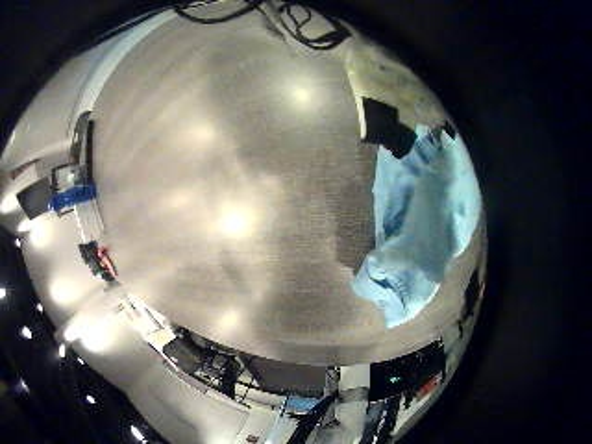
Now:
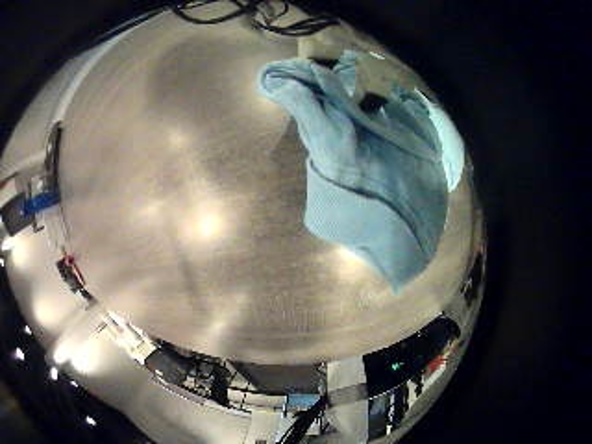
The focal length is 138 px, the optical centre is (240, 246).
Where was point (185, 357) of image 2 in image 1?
[201, 348]
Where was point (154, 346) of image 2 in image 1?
[174, 335]
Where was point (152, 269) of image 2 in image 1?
[229, 288]
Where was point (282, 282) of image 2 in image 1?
[336, 311]
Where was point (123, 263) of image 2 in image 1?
[190, 277]
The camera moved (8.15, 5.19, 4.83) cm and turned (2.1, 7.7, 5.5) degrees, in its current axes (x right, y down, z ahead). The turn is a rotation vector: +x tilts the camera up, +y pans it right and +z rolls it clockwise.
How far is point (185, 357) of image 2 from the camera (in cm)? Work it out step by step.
In image 1: (201, 348)
Lens distortion: too large to triangulate
Estimated depth ≈ 104.4 cm
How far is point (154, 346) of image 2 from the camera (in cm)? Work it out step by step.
In image 1: (174, 335)
Lens distortion: too large to triangulate
Estimated depth ≈ 91.3 cm
